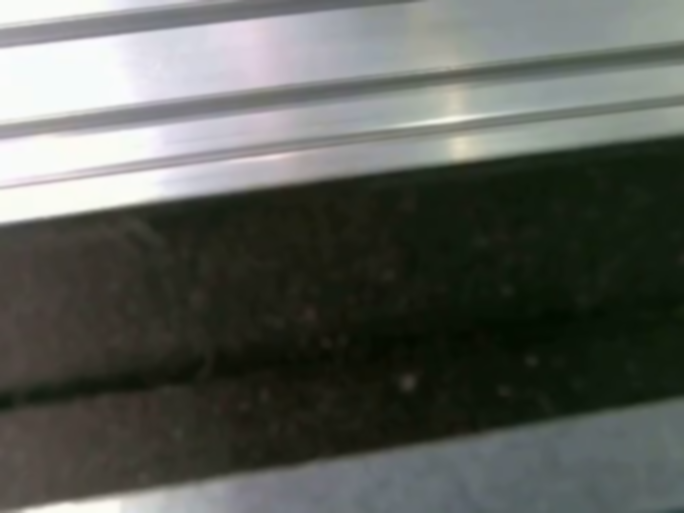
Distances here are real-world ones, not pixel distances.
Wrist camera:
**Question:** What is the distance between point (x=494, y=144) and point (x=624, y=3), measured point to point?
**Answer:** about 0.08 meters

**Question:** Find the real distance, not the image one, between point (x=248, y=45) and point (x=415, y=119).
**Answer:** about 0.07 meters

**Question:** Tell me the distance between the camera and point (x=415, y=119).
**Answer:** about 0.21 meters

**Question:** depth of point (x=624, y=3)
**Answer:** about 0.23 meters

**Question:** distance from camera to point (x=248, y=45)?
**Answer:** about 0.21 meters

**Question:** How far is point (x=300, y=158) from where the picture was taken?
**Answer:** about 0.21 meters

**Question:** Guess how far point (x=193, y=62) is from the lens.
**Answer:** about 0.21 meters

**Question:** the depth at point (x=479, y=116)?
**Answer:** about 0.22 meters

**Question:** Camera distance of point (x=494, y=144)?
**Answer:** about 0.22 meters

